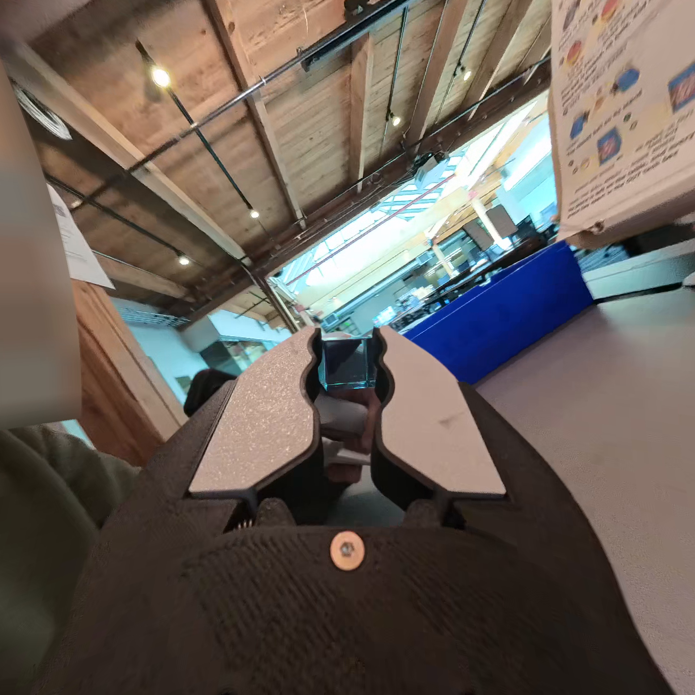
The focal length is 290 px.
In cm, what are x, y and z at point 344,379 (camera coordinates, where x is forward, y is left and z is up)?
(13.8, 0.1, -1.5)

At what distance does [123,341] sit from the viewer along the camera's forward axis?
91.6 cm

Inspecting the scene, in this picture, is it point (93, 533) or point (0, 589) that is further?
point (93, 533)

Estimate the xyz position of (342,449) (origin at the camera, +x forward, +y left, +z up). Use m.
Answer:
(0.178, 0.003, -0.062)

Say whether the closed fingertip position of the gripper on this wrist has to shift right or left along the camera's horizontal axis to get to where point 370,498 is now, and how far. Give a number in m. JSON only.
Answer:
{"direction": "right", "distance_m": 0.023}

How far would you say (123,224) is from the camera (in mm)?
3380

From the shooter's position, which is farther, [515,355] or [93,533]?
[515,355]

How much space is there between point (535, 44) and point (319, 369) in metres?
7.355

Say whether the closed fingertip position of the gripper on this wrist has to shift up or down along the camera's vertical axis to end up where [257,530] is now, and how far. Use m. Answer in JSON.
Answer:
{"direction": "down", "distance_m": 0.041}

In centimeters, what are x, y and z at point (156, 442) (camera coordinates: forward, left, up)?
(81.7, 53.6, -26.5)

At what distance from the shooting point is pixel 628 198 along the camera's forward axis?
10.37 inches

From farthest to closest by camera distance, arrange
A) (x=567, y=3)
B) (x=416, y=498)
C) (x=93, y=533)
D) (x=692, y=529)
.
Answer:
1. (x=567, y=3)
2. (x=93, y=533)
3. (x=692, y=529)
4. (x=416, y=498)

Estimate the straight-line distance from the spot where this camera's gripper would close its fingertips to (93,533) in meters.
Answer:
0.364

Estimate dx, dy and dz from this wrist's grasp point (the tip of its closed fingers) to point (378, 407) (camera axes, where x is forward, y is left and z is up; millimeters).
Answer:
(109, -26, -60)

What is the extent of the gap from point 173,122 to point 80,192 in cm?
110.8

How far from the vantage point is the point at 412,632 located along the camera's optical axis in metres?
0.041

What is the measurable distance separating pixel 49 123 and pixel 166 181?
1241mm

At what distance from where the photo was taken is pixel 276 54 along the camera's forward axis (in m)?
2.656

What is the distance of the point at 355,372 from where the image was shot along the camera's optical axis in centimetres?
13.8

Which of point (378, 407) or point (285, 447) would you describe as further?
point (378, 407)

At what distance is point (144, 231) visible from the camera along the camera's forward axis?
3572 mm

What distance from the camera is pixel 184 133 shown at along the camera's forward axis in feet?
7.663

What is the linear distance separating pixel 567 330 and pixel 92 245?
456.7cm

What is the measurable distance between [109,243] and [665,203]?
4.632 meters

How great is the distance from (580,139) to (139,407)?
105.5cm

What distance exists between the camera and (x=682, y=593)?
106 mm

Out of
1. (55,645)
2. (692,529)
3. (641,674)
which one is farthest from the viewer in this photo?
(55,645)
